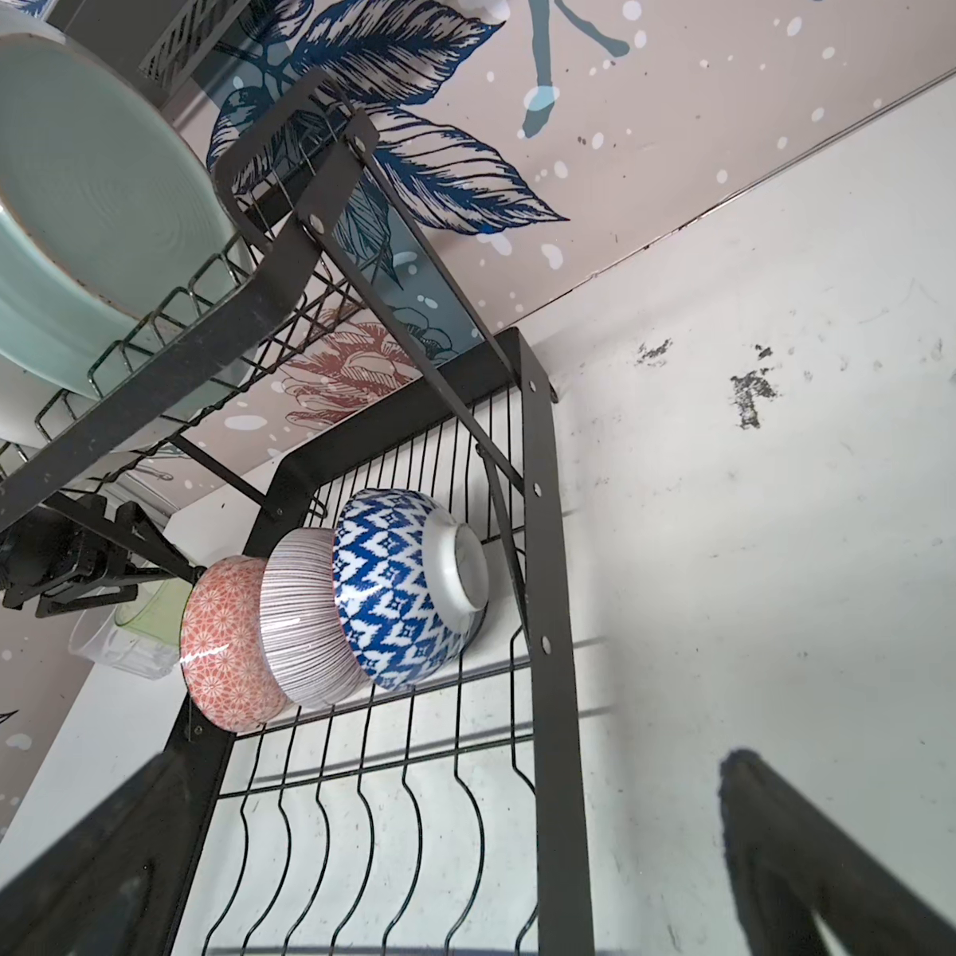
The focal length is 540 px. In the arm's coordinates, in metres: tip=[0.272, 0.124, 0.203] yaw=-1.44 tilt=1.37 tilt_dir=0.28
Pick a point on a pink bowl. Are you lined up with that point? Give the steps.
Pink bowl: pixel (236, 691)
Going straight down, the gripper lands at: (753, 954)
Gap right in the picture: about -0.243 m
Gap up in the picture: about 0.137 m
Picture right, in the arm's axes = (cos(yaw), sin(yaw)) = (cos(-1.44), sin(-1.44)) = (0.130, -0.991)
Picture up, in the arm's axes = (-sin(yaw), cos(yaw)) = (0.991, 0.130)
Move = gap right * picture right + gap up * picture up = -0.243 * (0.130, -0.991) + 0.137 * (0.991, 0.130) = (0.104, 0.259) m
Goal = tip + move = (0.272, 0.124) + (0.104, 0.259) = (0.376, 0.383) m
Distance to move = sqrt(0.104^2 + 0.259^2) = 0.279 m
Lined up (within 0.02 m)? 0.279 >= 0.02, so no
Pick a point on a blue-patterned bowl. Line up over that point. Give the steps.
Blue-patterned bowl: pixel (411, 569)
Going straight down, the gripper lands at: (753, 954)
Gap right in the picture: about -0.088 m
Gap up in the picture: about 0.146 m
Picture right, in the arm's axes = (cos(yaw), sin(yaw)) = (cos(-1.44), sin(-1.44)) = (0.130, -0.991)
Picture up, in the arm's axes = (-sin(yaw), cos(yaw)) = (0.991, 0.130)
Move = gap right * picture right + gap up * picture up = -0.088 * (0.130, -0.991) + 0.146 * (0.991, 0.130) = (0.133, 0.106) m
Goal = tip + move = (0.272, 0.124) + (0.133, 0.106) = (0.405, 0.230) m
Distance to move = sqrt(0.133^2 + 0.106^2) = 0.170 m
Already lined up (within 0.02 m)? 0.170 >= 0.02, so no
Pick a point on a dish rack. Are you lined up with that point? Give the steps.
Dish rack: pixel (284, 858)
Going straight down, the gripper lands at: (753, 954)
Gap right in the picture: about -0.247 m
Gap up in the picture: about 0.065 m
Picture right, in the arm's axes = (cos(yaw), sin(yaw)) = (cos(-1.44), sin(-1.44)) = (0.130, -0.991)
Picture up, in the arm's axes = (-sin(yaw), cos(yaw)) = (0.991, 0.130)
Move = gap right * picture right + gap up * picture up = -0.247 * (0.130, -0.991) + 0.065 * (0.991, 0.130) = (0.032, 0.253) m
Goal = tip + move = (0.272, 0.124) + (0.032, 0.253) = (0.304, 0.377) m
Distance to move = sqrt(0.032^2 + 0.253^2) = 0.255 m
Lined up (within 0.02 m)? 0.255 >= 0.02, so no
